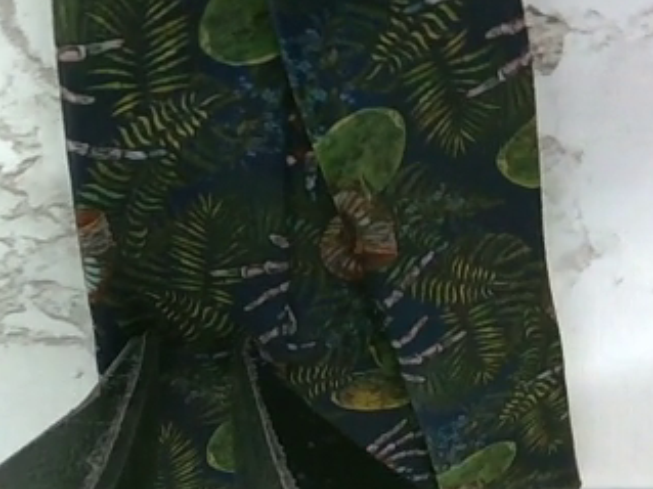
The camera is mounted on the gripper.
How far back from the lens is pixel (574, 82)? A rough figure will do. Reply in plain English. Close to 147 millimetres.
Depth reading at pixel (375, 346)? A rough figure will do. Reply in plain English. It's about 156 millimetres away.
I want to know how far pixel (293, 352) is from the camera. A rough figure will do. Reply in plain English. The depth is 150 millimetres.
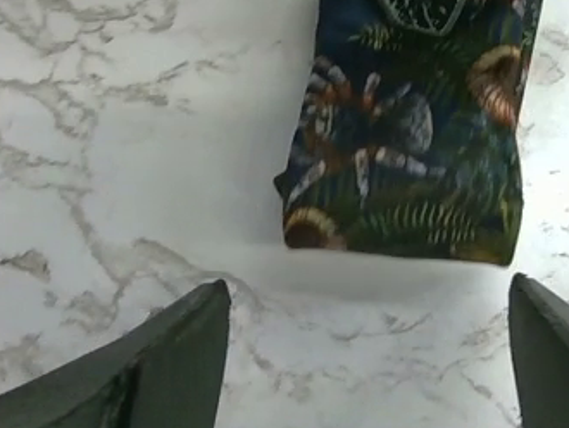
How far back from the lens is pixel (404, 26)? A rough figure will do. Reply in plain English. Close to 139 millimetres.
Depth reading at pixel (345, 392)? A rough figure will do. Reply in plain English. It's about 171 millimetres away.
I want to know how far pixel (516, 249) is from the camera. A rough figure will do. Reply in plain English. The depth is 151 millimetres.
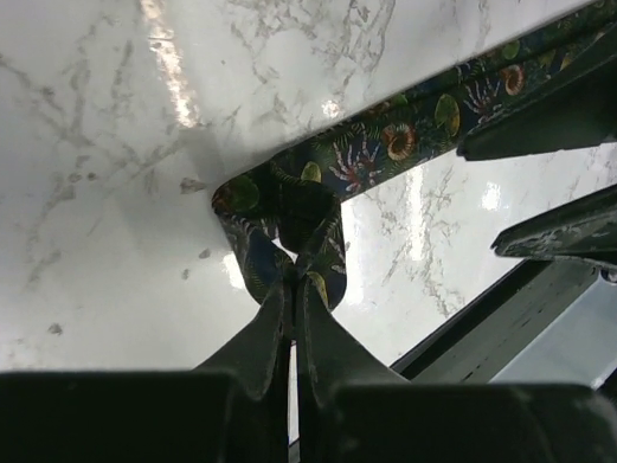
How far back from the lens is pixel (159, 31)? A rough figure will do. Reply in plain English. Close to 150 millimetres.
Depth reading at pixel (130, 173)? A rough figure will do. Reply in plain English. It's about 166 millimetres away.
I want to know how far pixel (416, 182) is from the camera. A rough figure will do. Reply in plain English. The depth is 274 millimetres.
